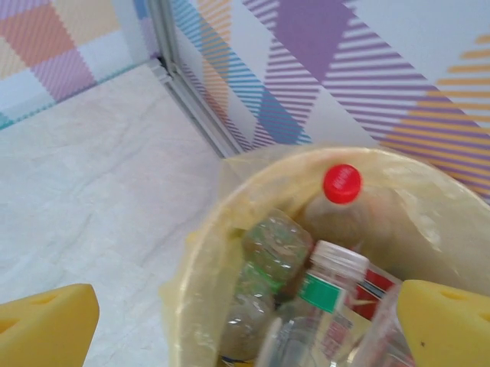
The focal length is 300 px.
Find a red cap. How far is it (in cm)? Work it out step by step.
Location: (342, 184)
Opposite edges: (342, 164), (342, 204)
Size in pixels = 204 − 164 = 40 px
Actual size ≈ 3.2 cm
Depth = focal length × actual size / size in pixels = 300 × 3.2 / 40 = 24.0 cm
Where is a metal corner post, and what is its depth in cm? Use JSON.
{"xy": [161, 30], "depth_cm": 59.3}
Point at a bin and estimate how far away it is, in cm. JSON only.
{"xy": [200, 264], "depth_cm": 20.6}
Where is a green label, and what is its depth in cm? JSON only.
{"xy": [318, 293], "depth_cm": 21.6}
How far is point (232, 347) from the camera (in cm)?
21.9
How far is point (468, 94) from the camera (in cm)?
20.4
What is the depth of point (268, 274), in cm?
25.4
